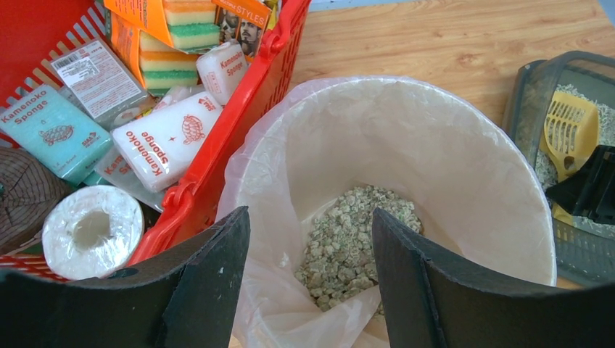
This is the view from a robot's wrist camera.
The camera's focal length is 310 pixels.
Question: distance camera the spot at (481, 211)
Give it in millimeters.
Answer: Close to 280 mm.

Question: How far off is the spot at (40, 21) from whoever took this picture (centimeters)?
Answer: It's 36.5 cm away.

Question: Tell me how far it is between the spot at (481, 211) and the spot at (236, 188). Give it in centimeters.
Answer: approx 21.4 cm

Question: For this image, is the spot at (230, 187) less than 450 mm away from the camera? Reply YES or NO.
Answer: YES

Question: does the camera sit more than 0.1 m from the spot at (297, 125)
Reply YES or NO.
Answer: YES

